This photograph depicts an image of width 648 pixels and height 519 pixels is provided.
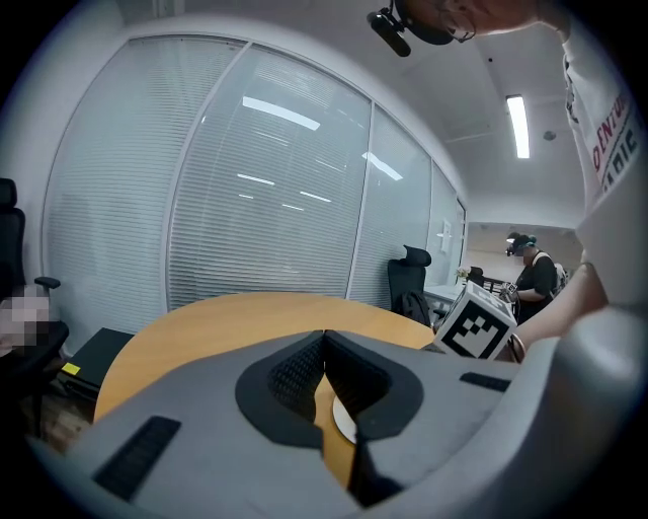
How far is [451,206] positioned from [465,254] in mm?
1446

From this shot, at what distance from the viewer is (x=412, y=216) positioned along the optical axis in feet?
4.357

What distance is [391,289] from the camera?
1101 mm

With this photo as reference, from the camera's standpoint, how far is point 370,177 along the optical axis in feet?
3.318

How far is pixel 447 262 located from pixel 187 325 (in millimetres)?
2831

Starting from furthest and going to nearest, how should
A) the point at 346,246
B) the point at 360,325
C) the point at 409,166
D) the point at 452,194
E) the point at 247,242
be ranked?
the point at 452,194
the point at 409,166
the point at 346,246
the point at 247,242
the point at 360,325

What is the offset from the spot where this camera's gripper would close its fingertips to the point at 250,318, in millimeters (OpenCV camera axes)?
(-259, 157, 366)

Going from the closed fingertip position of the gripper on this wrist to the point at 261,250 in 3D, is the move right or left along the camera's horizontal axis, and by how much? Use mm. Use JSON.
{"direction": "left", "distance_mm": 326}

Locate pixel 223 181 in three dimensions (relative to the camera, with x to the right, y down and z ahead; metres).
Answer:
(-0.482, -0.365, 0.613)

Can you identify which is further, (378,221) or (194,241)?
(378,221)

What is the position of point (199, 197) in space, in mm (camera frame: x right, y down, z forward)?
(-578, -284, 573)

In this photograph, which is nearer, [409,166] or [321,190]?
[321,190]

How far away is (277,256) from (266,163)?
49.9cm

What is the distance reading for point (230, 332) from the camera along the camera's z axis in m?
0.368

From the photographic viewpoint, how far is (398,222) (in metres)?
1.225

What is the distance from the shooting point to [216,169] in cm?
58.4

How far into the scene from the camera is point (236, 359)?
0.070 meters

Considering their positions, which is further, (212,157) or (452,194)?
(452,194)

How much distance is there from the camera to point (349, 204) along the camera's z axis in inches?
38.05

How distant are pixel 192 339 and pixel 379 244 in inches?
46.40

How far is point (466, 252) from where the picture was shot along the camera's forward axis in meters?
2.574

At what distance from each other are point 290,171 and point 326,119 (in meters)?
0.483

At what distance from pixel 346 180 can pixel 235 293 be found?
940 mm

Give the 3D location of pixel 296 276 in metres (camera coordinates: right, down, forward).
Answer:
(-0.157, 0.106, 0.863)

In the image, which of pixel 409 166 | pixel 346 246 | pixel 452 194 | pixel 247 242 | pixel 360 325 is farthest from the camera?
pixel 452 194

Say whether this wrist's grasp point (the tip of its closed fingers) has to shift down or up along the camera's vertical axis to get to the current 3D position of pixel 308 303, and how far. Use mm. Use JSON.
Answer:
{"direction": "down", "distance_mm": 171}

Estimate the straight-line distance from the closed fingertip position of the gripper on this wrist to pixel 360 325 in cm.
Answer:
50.8
